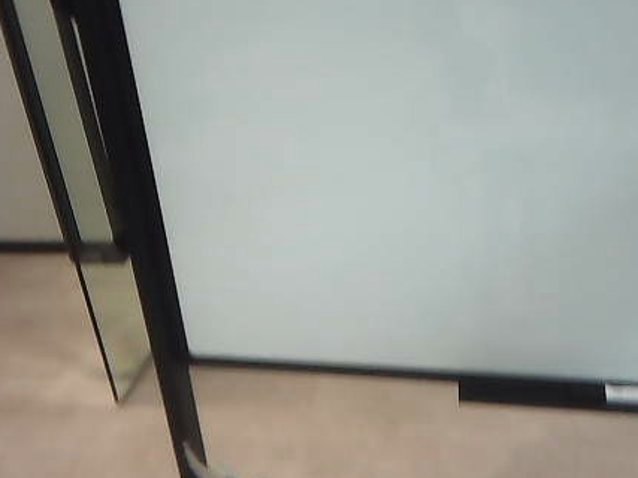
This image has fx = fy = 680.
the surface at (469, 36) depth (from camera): 54 cm.
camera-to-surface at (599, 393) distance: 67 cm.
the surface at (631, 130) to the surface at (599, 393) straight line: 26 cm.
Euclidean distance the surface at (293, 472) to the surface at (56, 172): 96 cm.
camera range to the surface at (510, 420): 160 cm.
